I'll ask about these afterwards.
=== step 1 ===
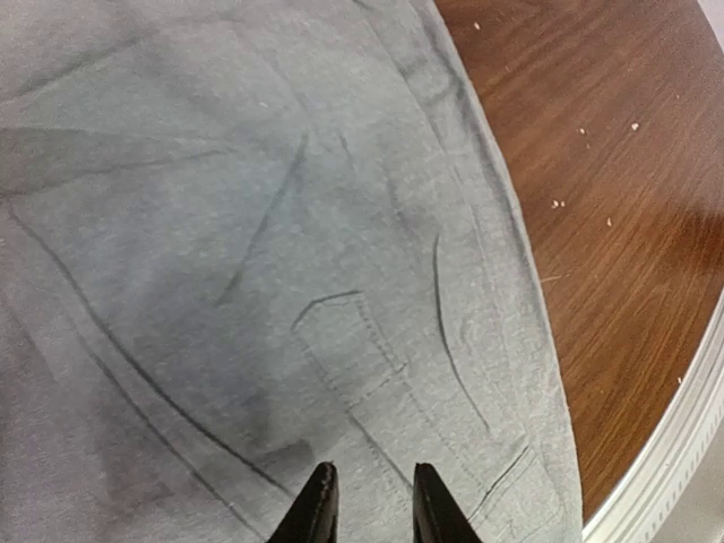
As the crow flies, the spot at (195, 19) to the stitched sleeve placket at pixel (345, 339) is 126 millimeters.
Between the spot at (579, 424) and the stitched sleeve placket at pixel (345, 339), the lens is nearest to the stitched sleeve placket at pixel (345, 339).
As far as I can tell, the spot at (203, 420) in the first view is 108 millimeters from the camera.
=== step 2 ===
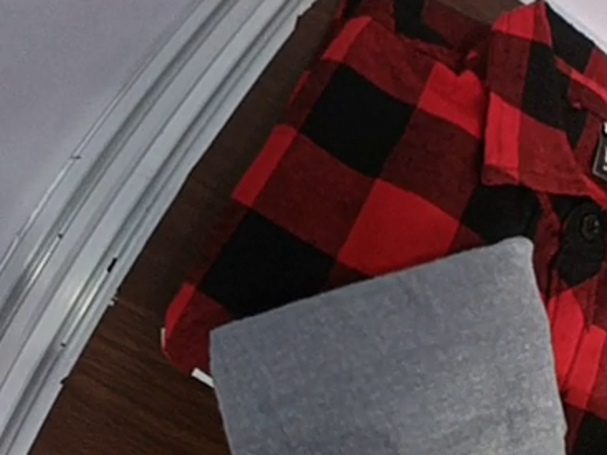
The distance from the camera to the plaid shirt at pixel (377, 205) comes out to 212 millimeters.
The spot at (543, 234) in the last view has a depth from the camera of 224 millimeters.
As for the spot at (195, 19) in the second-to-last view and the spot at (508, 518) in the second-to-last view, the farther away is the spot at (508, 518) in the second-to-last view.
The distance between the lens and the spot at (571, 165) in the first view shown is 165 millimeters.
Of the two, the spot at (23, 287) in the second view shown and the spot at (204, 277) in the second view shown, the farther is the spot at (23, 287) in the second view shown.
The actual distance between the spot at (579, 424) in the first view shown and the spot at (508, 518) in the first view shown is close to 62 millimeters.
